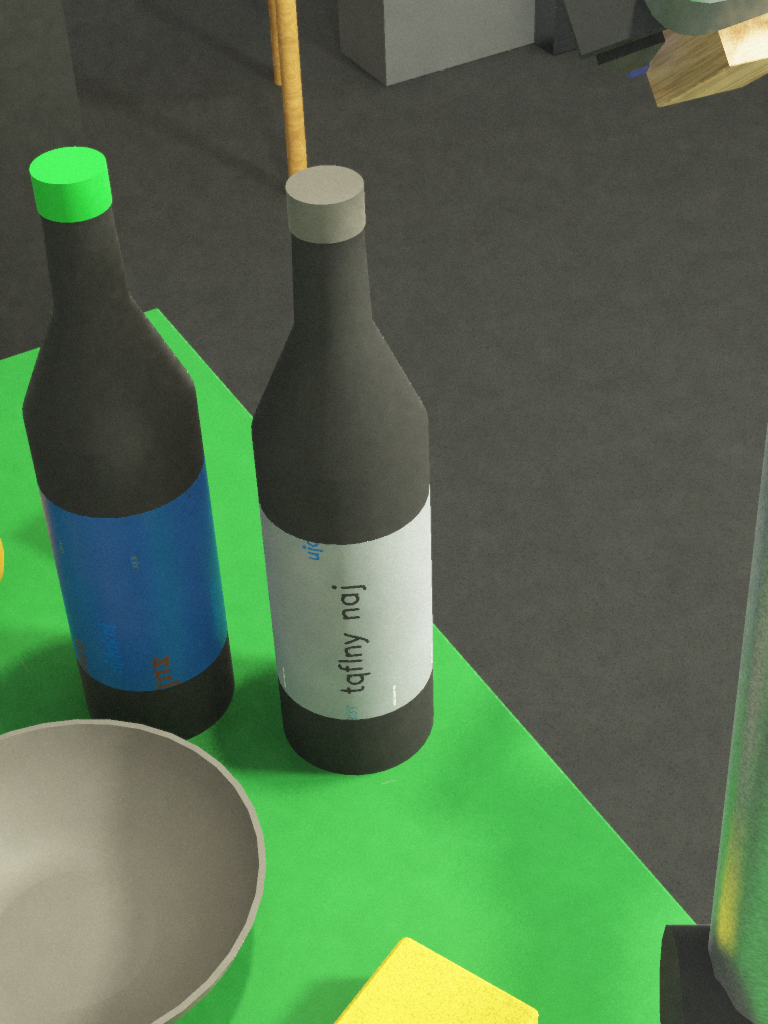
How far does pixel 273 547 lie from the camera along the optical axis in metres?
0.718

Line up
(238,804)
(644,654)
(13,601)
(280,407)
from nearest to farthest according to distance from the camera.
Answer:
(280,407) → (238,804) → (13,601) → (644,654)

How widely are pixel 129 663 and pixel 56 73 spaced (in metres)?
0.518

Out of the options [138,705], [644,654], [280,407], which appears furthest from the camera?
[644,654]

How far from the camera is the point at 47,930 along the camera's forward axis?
72.5 centimetres

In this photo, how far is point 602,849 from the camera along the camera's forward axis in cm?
75.4

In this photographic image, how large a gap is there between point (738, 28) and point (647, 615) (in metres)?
1.179

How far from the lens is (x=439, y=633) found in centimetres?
86.4

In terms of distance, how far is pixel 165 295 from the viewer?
223.1 cm

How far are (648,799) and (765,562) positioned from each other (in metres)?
1.163

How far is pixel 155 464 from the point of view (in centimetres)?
70.2

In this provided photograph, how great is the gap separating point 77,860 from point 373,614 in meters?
0.181

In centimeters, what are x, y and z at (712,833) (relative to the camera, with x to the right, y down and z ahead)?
(30.4, 29.7, 151.2)

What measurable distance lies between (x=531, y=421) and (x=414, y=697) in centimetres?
124.4

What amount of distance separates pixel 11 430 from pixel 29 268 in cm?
22.4

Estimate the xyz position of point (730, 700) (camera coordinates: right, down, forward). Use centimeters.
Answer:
(34.7, 18.9, 163.6)

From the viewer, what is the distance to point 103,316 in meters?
0.672

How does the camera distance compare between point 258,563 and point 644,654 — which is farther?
point 644,654

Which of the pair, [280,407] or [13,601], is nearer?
[280,407]

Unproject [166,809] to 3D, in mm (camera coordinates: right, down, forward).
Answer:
(-100, 137, 754)

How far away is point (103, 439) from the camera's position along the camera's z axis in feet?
2.256

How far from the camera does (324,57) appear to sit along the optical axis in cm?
277.4

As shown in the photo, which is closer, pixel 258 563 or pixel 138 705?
pixel 138 705
